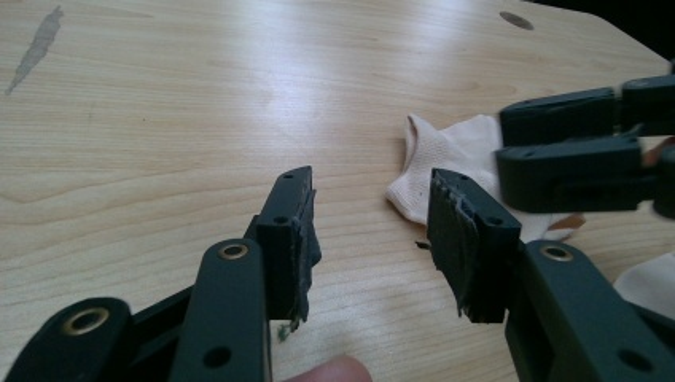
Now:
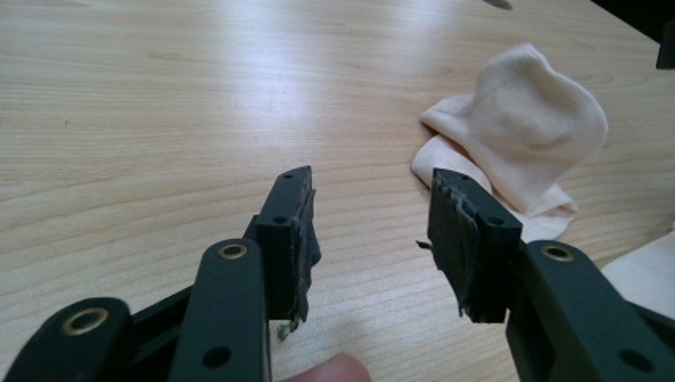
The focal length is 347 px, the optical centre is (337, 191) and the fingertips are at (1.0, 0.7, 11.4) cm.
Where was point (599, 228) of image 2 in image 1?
[616, 238]
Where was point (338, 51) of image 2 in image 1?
[371, 64]
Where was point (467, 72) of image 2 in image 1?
[493, 88]
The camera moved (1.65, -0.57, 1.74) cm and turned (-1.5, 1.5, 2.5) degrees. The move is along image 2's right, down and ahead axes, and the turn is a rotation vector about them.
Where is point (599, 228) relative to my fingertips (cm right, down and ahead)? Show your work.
Match in image 1: (616, 238)
Lens distortion: small
Corrected for the turn = (616, 238) rotated by (1.5, -1.5, -2.5) degrees = (602, 216)
Parallax in y = 216 − 228 = -12 px
Pixels from centre = 216 − 191 = 25 px
Depth = (focal length × move down − pixels from centre × move ahead) ÷ parallax = (347 × (-0.57) − 25 × 1.74) ÷ (-12) = (-197.79 − 43.5) ÷ (-12) = -241.29 ÷ (-12) = 20.1 cm
Right of the camera ≈ 15.3 cm
Down from the camera ≈ 2.2 cm
From the fingertips = (right, down, depth) − fingertips = (15.3, 2.2, 20.1) − (1.0, 0.7, 11.4) = (14.3, 1.5, 8.7) cm
Between the fingers? no
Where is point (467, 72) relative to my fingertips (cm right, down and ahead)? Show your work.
Match in image 1: (493, 88)
Lens distortion: small
Corrected for the turn = (493, 88) rotated by (1.5, -1.5, -2.5) degrees = (479, 73)
Parallax in x = 479 − 467 = 12 px
Pixels from centre = 479 − 337 = 142 px
Depth = (focal length × move right − pixels from centre × move ahead) ÷ parallax = (347 × 1.65 − 142 × 1.74) ÷ 12 = (572.55 − 247.08) ÷ 12 = 325.47 ÷ 12 = 27.1 cm
Right of the camera = (x − centre x) × depth ÷ focal length = (467 − 337) × 27.1 ÷ 347 = 10.2 cm
Down from the camera = (y − centre y) × depth ÷ focal length = (72 − 191) × 27.1 ÷ 347 = -9.3 cm
From the fingertips = (right, down, depth) − fingertips = (10.2, -9.3, 27.1) − (1.0, 0.7, 11.4) = (9.2, -10.0, 15.7) cm
Between the fingers? no
